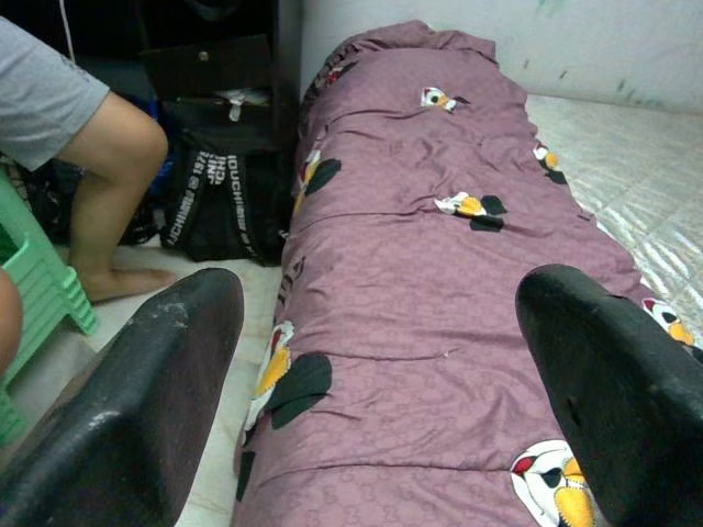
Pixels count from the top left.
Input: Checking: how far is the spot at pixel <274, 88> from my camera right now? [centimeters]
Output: approximately 105.2 cm
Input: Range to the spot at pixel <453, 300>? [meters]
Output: approximately 0.599 m
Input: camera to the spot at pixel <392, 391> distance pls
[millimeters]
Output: approximately 484 mm
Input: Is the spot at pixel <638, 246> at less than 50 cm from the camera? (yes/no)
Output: no
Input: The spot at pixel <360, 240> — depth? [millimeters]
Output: approximately 685 mm
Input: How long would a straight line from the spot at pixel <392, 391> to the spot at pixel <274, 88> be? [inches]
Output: approximately 32.4 in
